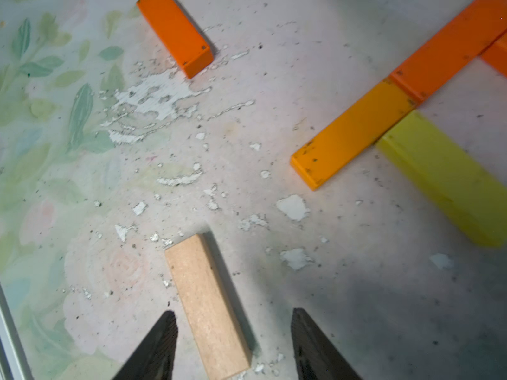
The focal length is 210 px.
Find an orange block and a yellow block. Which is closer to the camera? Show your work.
Orange block: at (188, 48), depth ~ 18.6 cm
Yellow block: at (480, 205), depth ~ 13.2 cm
Comparison: 13.2 < 18.6
Closer to the camera: yellow block
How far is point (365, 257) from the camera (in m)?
0.149
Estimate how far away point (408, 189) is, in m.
0.152
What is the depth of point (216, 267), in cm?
16.6
